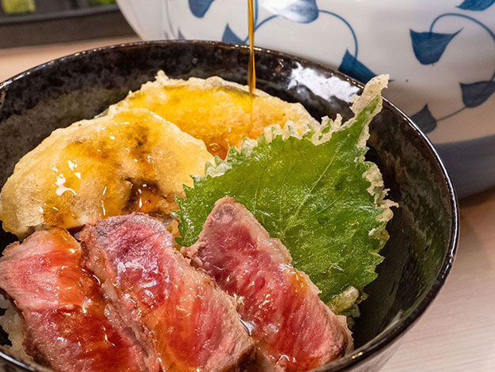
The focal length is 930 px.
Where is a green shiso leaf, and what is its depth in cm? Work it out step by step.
Location: (307, 198)
Opposite edges: (205, 170), (387, 221)
Size in the image = √((387 − 205)² + (221 − 170)²) = 189 px
Actual size ≈ 5.9 cm
Depth = focal length × actual size / size in the image = 930 × 5.9 / 189 = 29.0 cm
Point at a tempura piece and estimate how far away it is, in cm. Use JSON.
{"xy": [99, 173], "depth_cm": 30.6}
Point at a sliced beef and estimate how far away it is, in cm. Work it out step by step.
Location: (268, 292)
Opposite edges: (209, 214), (322, 364)
Size in the image = √((322 − 209)² + (364 − 214)²) = 188 px
Actual size ≈ 5.4 cm
Depth = focal length × actual size / size in the image = 930 × 5.4 / 188 = 26.7 cm
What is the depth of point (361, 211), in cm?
29.1
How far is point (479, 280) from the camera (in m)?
0.35
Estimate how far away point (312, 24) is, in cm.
31.3
